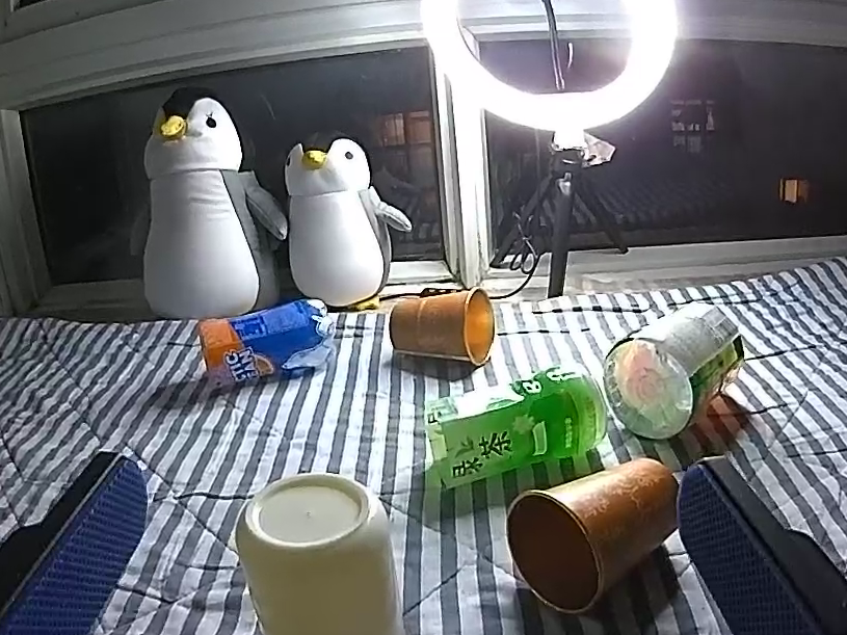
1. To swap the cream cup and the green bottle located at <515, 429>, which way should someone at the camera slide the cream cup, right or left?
right
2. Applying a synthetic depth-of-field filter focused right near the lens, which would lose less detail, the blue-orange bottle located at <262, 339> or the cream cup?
the cream cup
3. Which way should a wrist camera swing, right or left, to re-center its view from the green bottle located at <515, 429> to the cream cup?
left
